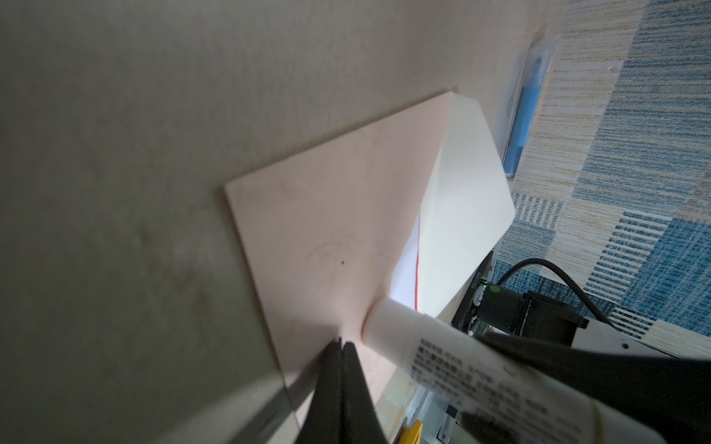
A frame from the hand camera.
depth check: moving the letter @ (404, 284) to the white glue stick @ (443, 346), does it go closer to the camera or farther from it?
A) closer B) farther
A
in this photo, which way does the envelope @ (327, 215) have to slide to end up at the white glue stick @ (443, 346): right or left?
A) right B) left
A
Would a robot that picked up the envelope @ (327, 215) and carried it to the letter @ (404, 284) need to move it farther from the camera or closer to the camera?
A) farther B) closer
A
